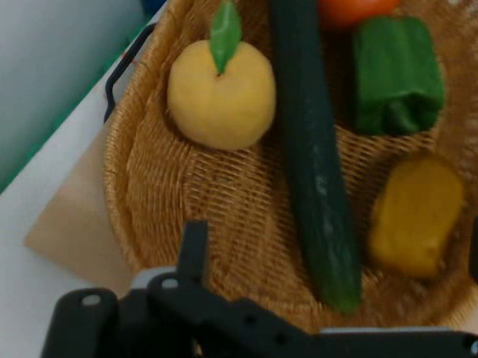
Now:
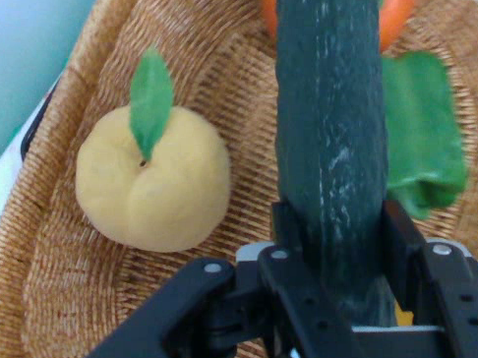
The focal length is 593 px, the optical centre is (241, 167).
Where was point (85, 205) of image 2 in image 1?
[176, 101]
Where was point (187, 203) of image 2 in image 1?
[250, 101]
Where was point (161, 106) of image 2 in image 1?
[233, 38]
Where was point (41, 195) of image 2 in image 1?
[144, 94]
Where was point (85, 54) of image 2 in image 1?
[177, 3]
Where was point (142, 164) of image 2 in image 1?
[218, 76]
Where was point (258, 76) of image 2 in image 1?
hidden
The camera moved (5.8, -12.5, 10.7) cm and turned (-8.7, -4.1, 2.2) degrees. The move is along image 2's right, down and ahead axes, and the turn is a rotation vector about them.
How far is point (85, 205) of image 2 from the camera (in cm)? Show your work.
Same point in image 1: (176, 101)
Lens distortion: small
Corrected for the turn = (176, 101) rotated by (8.7, 4.1, -2.2) degrees = (213, 10)
Shift in y = 10 − 205 = -195 px
Pixels from centre = 10 − 167 = -157 px
Depth = (focal length × move down − pixels from centre × move ahead) ÷ shift = (593 × (-12.5) − (-157) × 10.7) ÷ (-195) = (-7412.5 − (-1679.9)) ÷ (-195) = -5732.6 ÷ (-195) = 29.4 cm
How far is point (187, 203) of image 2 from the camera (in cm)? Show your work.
Same point in image 1: (250, 101)
Lens distortion: small
Corrected for the turn = (250, 101) rotated by (8.7, 4.1, -2.2) degrees = (289, 6)
Shift in y = 6 − 203 = -197 px
Pixels from centre = 6 − 167 = -161 px
Depth = (focal length × move down − pixels from centre × move ahead) ÷ shift = (593 × (-12.5) − (-161) × 10.7) ÷ (-197) = (-7412.5 − (-1722.7)) ÷ (-197) = -5689.8 ÷ (-197) = 28.9 cm
